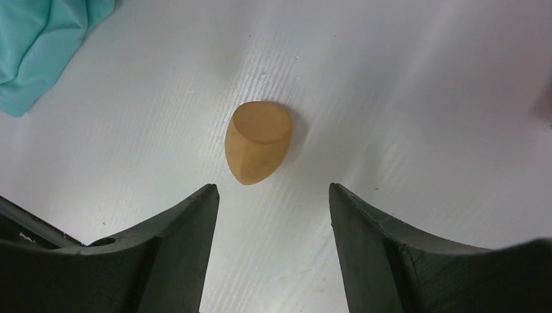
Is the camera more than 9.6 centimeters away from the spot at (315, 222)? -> Yes
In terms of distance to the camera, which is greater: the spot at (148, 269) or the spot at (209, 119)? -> The spot at (209, 119)
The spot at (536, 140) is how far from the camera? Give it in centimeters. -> 16.0 centimeters
